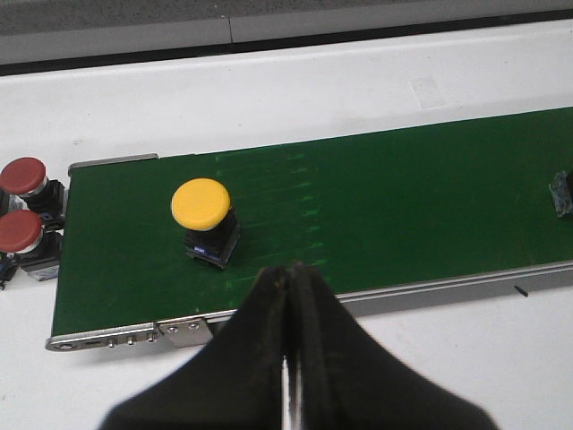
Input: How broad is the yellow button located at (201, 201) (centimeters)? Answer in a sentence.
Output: The breadth of the yellow button located at (201, 201) is about 3.8 cm.
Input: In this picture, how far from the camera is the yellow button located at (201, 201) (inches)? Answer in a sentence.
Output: The yellow button located at (201, 201) has a depth from the camera of 11.5 in.
